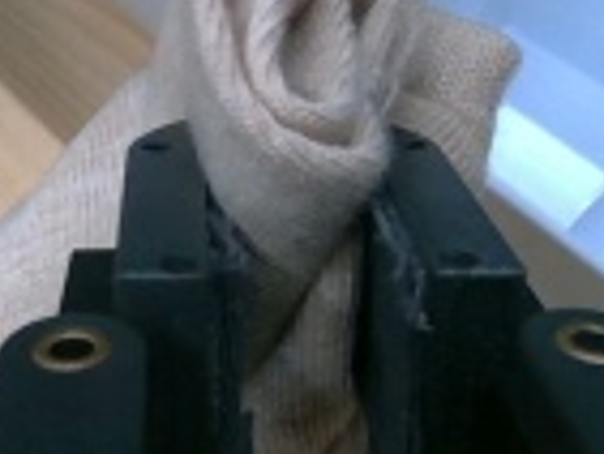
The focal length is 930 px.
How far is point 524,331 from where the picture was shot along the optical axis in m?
0.074

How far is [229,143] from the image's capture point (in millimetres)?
85

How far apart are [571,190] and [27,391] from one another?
206 millimetres

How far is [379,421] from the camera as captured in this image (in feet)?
0.290

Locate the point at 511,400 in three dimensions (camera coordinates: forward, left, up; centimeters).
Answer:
(7.4, -1.6, -1.3)

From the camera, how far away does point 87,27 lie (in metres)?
0.290

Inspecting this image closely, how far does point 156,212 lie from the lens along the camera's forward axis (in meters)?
0.082

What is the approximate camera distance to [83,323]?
0.229 feet

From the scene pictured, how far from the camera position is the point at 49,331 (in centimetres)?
6.9

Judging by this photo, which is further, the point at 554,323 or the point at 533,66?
the point at 533,66

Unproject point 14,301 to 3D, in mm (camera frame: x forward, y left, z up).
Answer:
(101, 32, -8)

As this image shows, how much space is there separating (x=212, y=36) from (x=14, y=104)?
0.213 m

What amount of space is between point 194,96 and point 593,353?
0.041 metres

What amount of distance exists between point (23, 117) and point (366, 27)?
206 millimetres

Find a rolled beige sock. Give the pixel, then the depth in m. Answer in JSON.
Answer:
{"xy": [297, 49], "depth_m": 0.090}

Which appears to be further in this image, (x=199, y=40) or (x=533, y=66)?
(x=533, y=66)

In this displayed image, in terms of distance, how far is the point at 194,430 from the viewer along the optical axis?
0.076 metres

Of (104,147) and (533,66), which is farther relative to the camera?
(533,66)
